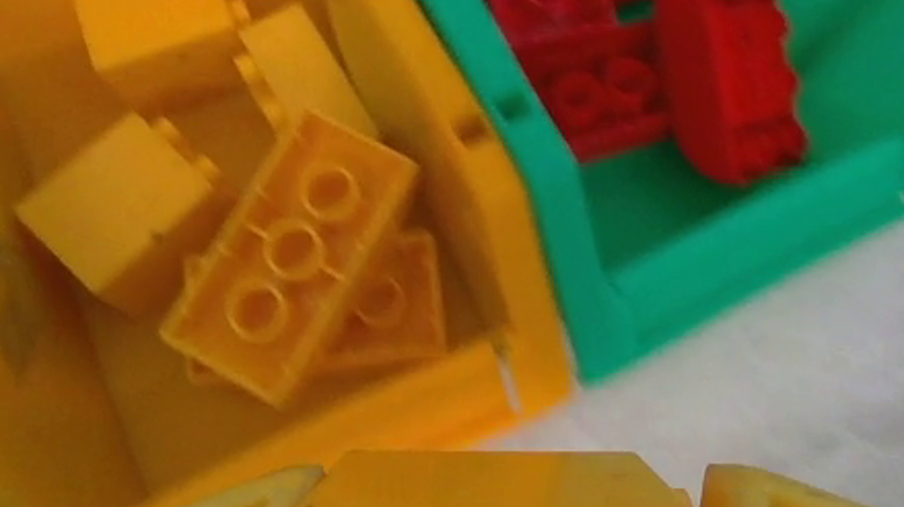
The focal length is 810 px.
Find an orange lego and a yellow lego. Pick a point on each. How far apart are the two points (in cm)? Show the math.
Orange lego: at (266, 299), depth ≈ 18.8 cm
Yellow lego: at (134, 203), depth ≈ 20.2 cm
Offset across the image ≈ 4.4 cm
Depth offset = 20.2 - 18.8 = 1.4 cm
Straight-line distance = sqrt(offset across the image^2 + depth offset^2) = sqrt(4.4^2 + 1.4^2) = 4.6 cm
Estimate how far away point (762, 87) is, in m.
0.22
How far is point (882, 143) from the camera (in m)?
0.21
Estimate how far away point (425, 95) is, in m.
0.17
